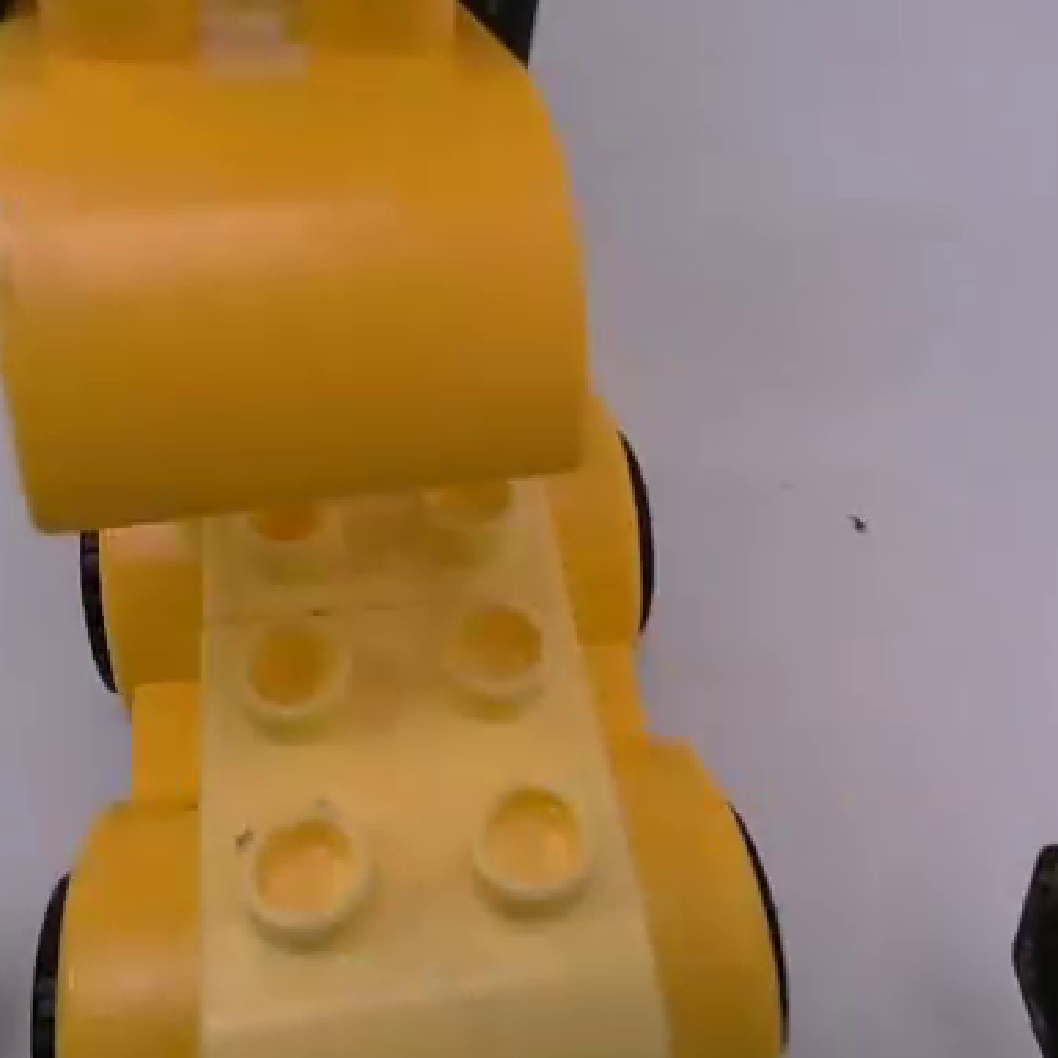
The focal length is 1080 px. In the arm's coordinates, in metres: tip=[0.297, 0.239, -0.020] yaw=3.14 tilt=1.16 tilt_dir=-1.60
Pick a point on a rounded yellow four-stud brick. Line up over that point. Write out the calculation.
Rounded yellow four-stud brick: at (278, 259)
Where the gripper would land: (494, 913)
Offset right in the image ≈ -0.015 m
Offset up in the image ≈ 0.013 m
Image right, in the arm's axes = (cos(yaw), sin(yaw)) = (cos(3.14), sin(3.14)) = (-1.000, 0.002)
Image up, in the arm's axes = (-sin(yaw), cos(yaw)) = (-0.002, -1.000)
Move = offset right · image right + offset up · image up = -0.015 · (-1.000, 0.002) + 0.013 · (-0.002, -1.000) = (0.015, -0.013) m
New position = tip + move = (0.297, 0.239) + (0.015, -0.013) = (0.312, 0.226) m
Distance to move = √(0.015² + (-0.013)²) = 0.01985 m
Lined up before moving (within 0.02 m)? 0.01985 < 0.02, so yes
